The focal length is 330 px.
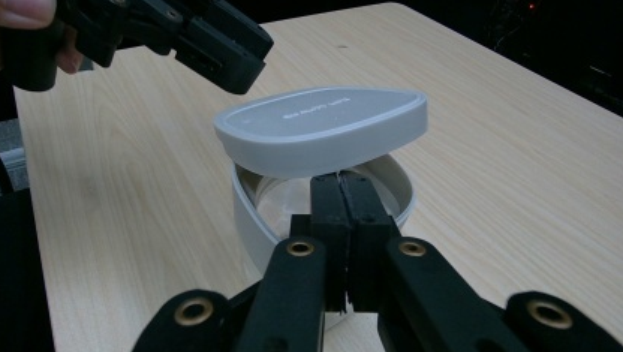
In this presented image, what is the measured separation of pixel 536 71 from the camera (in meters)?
1.591

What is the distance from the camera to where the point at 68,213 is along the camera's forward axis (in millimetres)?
237

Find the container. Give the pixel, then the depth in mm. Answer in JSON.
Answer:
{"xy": [250, 214], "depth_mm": 116}

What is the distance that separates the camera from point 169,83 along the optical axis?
0.360 m

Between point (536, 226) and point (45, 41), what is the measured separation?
1.186 feet

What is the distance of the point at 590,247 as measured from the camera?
26.2cm

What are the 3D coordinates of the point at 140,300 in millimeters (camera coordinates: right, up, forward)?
(-107, -77, 200)

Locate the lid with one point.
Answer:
(322, 128)

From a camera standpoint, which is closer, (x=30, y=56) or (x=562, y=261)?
(x=30, y=56)

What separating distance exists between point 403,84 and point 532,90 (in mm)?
180

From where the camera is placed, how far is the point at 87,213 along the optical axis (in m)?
0.238

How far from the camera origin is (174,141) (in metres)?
0.297

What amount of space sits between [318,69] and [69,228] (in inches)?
12.05

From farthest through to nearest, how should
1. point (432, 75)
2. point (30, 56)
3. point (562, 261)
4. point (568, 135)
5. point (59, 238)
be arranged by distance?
point (432, 75) > point (568, 135) > point (562, 261) > point (59, 238) > point (30, 56)

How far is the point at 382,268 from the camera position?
0.075 metres

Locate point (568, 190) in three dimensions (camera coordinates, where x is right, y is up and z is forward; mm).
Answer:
(242, -14, 305)

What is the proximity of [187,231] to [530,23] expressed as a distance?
1979 mm

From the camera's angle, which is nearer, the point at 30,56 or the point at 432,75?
the point at 30,56

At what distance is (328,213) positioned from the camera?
82 millimetres
